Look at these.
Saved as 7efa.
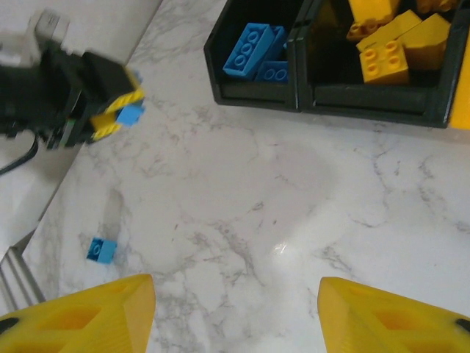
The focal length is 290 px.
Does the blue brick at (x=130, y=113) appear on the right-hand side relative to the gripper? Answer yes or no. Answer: No.
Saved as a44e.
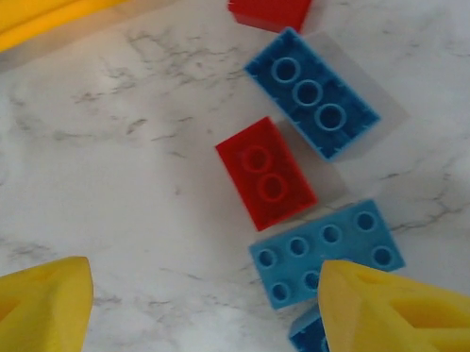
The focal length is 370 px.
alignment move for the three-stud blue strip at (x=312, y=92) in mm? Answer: Right by 53 mm, up by 14 mm.
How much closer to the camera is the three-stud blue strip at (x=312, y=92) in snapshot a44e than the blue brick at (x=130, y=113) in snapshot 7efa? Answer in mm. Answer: 133 mm.
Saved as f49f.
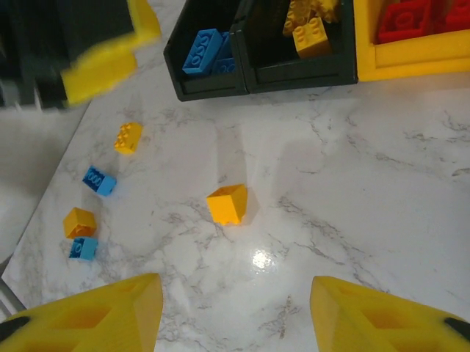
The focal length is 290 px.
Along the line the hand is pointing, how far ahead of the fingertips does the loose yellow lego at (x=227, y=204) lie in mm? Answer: Approx. 183 mm.
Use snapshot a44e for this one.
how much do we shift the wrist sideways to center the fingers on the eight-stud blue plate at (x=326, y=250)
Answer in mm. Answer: Right by 55 mm.
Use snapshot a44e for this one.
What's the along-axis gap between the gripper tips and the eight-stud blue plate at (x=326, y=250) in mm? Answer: Approx. 62 mm.
